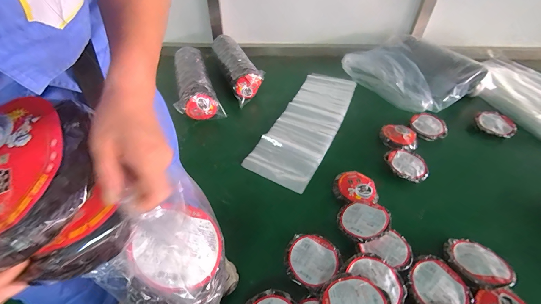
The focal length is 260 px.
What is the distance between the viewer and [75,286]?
20.61 inches

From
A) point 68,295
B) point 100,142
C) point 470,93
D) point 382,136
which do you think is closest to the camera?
point 100,142

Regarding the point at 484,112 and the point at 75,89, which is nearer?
the point at 75,89

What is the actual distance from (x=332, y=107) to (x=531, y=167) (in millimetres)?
990

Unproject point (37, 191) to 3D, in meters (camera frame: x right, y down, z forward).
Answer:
(-0.200, 0.034, 0.223)

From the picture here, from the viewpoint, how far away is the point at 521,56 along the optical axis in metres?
1.98

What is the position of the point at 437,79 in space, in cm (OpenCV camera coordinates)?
(99.1, -43.1, 154.8)

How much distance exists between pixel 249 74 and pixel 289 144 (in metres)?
0.45

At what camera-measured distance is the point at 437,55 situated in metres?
1.53

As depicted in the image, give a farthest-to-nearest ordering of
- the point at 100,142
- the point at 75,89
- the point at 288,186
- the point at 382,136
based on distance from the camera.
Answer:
the point at 382,136
the point at 288,186
the point at 75,89
the point at 100,142

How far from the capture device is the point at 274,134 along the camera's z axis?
1.28 m

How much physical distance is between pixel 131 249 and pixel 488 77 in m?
1.99

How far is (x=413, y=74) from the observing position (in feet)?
4.58

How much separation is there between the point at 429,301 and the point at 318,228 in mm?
377

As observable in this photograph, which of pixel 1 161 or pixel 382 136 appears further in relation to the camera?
pixel 382 136

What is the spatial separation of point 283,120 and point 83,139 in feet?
3.79

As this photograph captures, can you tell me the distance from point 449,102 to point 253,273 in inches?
52.65

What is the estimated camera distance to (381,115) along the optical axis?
1.52 m

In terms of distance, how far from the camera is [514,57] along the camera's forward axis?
2039mm

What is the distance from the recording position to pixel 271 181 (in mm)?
1097

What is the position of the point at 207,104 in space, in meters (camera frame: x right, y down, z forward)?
(-0.309, -0.233, 1.274)

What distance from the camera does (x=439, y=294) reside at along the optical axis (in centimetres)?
76.3

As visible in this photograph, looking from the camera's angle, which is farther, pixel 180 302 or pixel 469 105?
pixel 469 105
